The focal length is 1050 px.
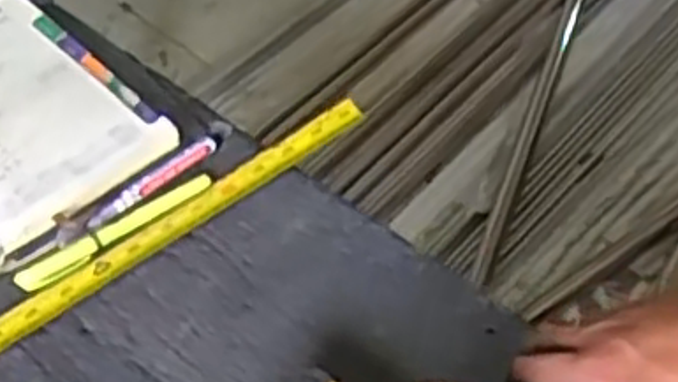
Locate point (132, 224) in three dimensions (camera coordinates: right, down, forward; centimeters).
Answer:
(-13.6, 2.2, 68.4)

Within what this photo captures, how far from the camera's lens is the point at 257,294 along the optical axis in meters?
0.660

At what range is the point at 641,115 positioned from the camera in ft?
4.079

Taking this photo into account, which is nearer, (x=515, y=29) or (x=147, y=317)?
(x=147, y=317)

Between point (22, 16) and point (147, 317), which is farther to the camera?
point (22, 16)

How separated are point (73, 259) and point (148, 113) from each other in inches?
4.57

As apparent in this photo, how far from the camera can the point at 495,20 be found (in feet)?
4.360

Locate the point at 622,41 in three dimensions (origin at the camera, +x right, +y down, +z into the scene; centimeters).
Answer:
(34.7, -18.4, 129.8)

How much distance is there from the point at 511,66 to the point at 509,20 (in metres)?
0.078

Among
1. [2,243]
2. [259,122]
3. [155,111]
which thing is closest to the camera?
[2,243]

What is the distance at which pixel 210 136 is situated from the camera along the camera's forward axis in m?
0.730

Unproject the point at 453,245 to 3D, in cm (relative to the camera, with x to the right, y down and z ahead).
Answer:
(12.4, 5.9, 114.7)

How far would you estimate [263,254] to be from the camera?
0.675 metres

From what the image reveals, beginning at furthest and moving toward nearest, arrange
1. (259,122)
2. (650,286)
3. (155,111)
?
(259,122), (650,286), (155,111)

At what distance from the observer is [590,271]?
113.5cm

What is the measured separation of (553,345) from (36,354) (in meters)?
0.307

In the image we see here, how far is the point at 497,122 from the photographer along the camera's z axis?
47.62 inches

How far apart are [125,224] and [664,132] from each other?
765 millimetres

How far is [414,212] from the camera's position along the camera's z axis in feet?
3.797

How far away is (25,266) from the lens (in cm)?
65.7

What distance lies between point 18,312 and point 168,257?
0.099 m

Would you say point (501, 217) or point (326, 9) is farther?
point (326, 9)

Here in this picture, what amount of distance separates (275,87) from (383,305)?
0.682m
